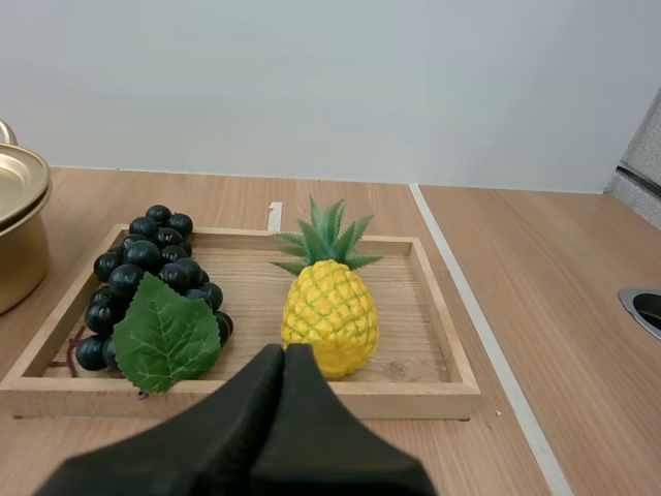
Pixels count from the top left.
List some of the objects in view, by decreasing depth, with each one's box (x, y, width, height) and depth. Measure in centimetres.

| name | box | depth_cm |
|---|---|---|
| gold metal pot | [0, 121, 52, 192] | 28.2 |
| wooden tray | [0, 225, 479, 194] | 26.1 |
| yellow toy pineapple | [274, 198, 107, 180] | 21.7 |

